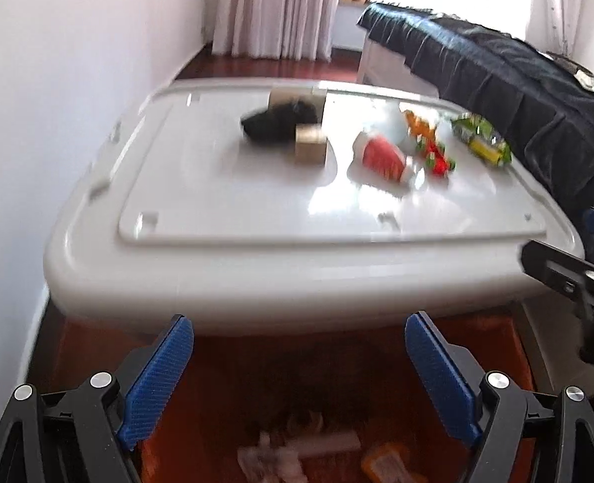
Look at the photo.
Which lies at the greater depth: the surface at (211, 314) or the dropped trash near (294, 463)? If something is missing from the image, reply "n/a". dropped trash near (294, 463)
